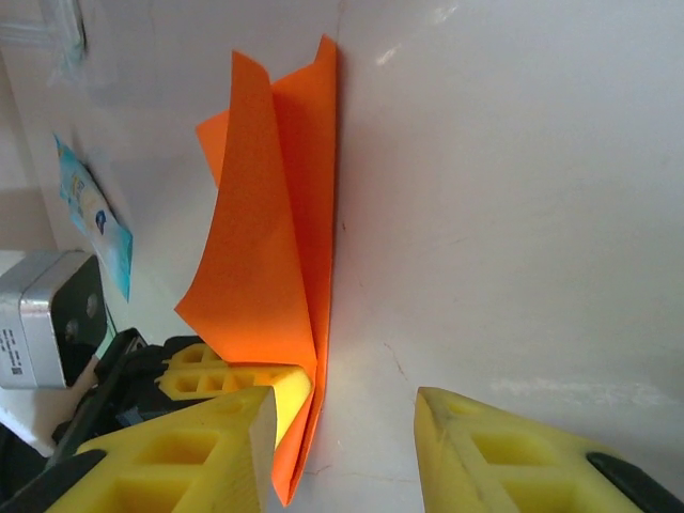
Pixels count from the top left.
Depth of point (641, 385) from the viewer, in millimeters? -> 97 millimeters.
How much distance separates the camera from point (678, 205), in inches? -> 3.4 inches.
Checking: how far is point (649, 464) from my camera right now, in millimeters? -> 100 millimeters.
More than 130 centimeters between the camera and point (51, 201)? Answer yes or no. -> No.
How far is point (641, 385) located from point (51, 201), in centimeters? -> 73.8 centimeters.
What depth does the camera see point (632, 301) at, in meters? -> 0.095 meters.
